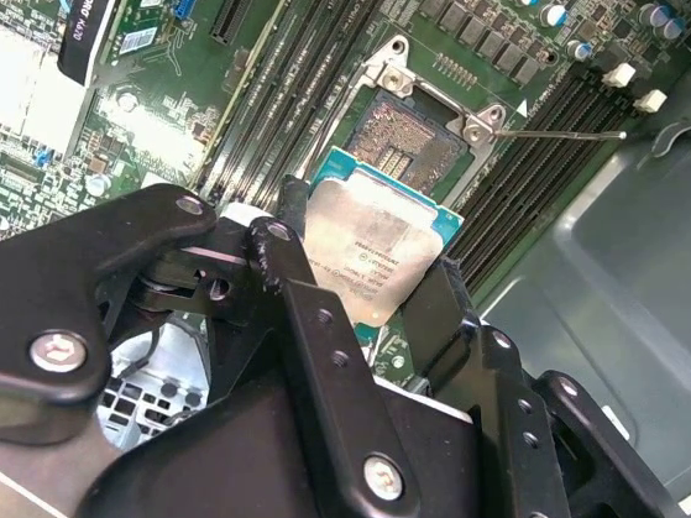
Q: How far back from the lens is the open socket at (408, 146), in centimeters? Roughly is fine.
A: 24
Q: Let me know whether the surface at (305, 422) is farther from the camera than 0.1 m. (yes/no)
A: No
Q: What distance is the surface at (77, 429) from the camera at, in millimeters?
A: 59
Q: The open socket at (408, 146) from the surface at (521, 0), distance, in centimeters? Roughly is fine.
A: 8
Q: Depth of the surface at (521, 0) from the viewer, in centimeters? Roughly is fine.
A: 21
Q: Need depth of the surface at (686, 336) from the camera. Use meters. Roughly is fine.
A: 0.17
